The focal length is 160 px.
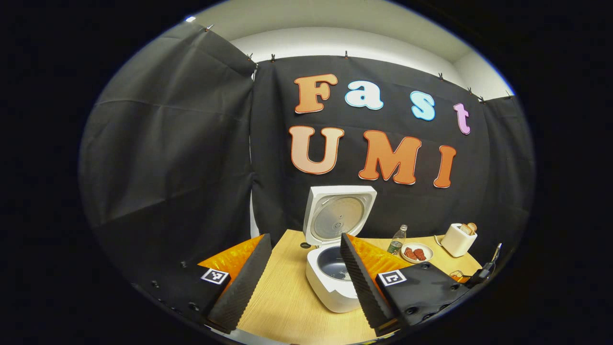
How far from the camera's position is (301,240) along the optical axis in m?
0.77

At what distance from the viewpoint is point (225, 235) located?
2.341ft

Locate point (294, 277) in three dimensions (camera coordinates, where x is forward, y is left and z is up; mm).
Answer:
(466, 47, -454)

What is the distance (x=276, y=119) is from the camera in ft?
3.02

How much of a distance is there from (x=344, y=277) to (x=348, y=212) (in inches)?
11.16

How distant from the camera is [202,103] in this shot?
0.52 m

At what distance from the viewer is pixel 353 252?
0.10 meters

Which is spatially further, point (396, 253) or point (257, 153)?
point (257, 153)

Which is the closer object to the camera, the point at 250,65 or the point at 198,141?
the point at 198,141

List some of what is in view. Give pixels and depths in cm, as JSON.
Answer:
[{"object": "white rice cooker", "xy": [330, 287], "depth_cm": 28.9}]

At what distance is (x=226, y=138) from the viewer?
2.400ft

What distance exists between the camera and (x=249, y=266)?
85 millimetres

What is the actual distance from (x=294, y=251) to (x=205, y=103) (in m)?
0.93

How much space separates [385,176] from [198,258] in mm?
1101

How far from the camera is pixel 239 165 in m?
0.86

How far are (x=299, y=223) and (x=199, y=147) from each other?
0.81 meters

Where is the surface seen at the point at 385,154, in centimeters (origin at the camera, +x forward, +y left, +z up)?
(76.4, -43.4, 12.6)

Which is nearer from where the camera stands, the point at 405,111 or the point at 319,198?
the point at 319,198
